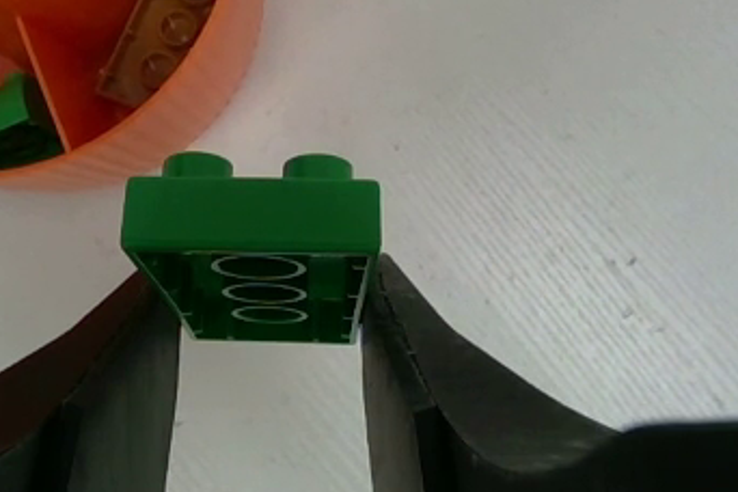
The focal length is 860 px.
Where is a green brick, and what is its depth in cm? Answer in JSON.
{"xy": [270, 257], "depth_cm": 11.3}
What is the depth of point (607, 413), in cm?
30.4
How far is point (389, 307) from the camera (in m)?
0.115
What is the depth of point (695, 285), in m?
0.306
